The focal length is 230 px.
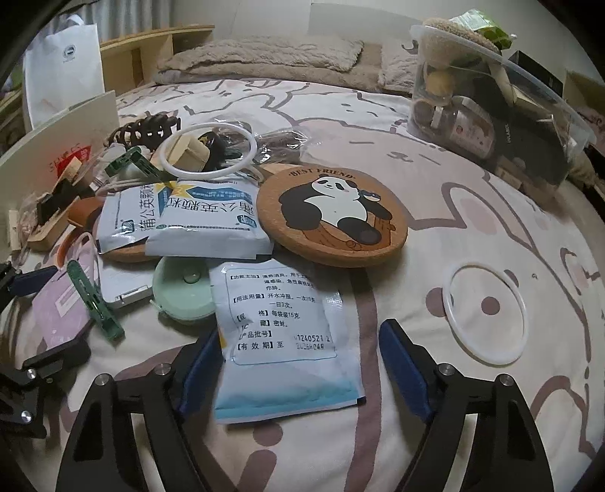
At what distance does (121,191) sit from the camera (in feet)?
0.431

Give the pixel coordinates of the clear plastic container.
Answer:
(492,94)

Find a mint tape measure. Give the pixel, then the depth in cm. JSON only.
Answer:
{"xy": [185, 295], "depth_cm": 10.5}

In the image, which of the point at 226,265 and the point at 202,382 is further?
the point at 226,265

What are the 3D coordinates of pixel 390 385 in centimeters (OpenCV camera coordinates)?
(3.9, 5.7, 9.0)

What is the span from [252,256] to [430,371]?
0.097m

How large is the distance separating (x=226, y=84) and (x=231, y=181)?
627 mm

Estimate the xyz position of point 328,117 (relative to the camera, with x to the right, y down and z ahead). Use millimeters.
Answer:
(39, -237, 334)

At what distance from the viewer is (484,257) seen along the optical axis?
0.484 ft

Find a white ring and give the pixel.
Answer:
(486,314)

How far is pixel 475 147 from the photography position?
0.277 m

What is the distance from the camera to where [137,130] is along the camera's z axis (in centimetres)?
18.0

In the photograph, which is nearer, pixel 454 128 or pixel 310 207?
pixel 310 207

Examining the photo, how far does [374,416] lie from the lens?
81 mm

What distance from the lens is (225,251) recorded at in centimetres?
11.2

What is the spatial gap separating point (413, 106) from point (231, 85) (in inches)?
19.90

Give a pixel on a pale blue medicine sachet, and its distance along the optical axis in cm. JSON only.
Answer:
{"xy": [280, 333], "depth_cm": 8.8}

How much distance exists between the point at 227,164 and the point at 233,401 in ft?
0.599

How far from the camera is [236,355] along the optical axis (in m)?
0.080

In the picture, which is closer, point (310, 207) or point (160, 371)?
point (160, 371)

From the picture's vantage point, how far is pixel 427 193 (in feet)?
0.664

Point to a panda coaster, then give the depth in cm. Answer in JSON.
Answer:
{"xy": [333, 211], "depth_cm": 13.1}
